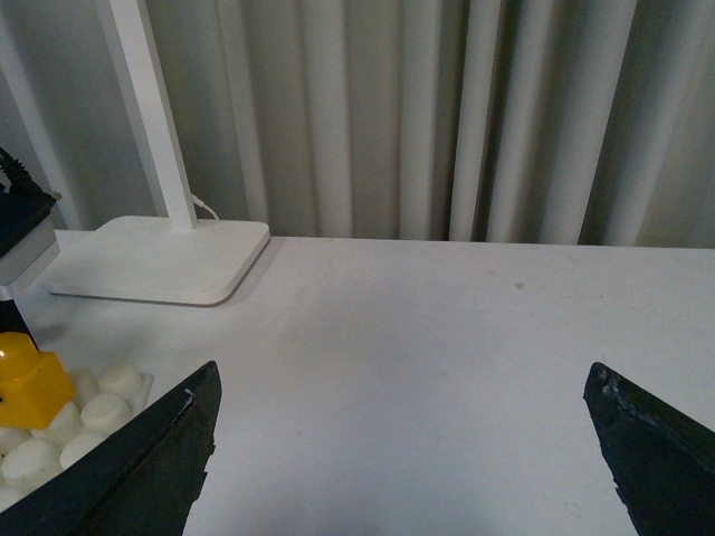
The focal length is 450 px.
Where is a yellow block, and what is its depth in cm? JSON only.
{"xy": [36, 388], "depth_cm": 25.4}
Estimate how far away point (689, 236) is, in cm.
54.8
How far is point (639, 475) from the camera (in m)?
0.083
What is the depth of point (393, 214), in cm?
59.3
